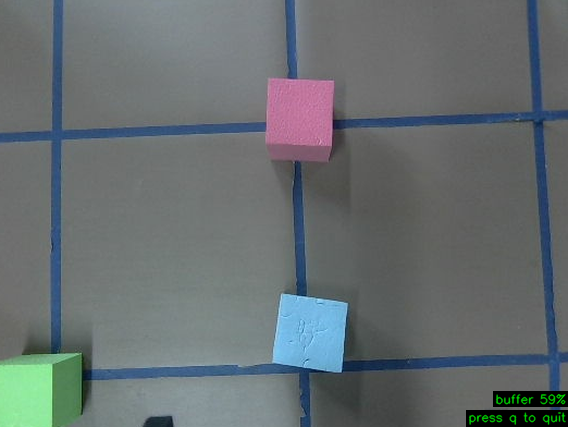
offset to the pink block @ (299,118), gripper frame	left by 0.003 m; up by 0.135 m; forward by 0.301 m
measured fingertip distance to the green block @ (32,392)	0.357 m
